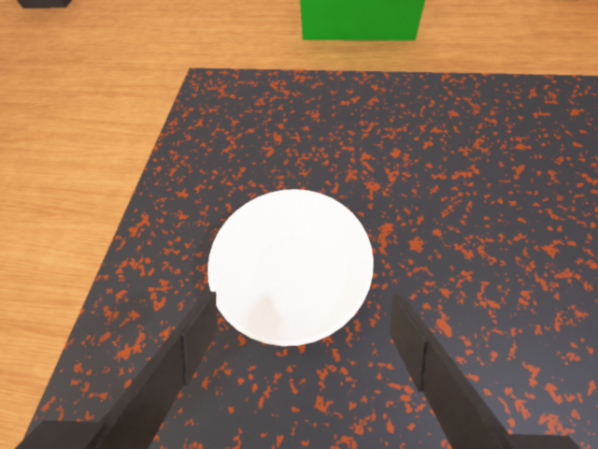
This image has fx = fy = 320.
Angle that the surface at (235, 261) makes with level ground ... 46°
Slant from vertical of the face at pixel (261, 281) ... 90°
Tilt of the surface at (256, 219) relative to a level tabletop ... 53°
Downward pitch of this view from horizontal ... 62°
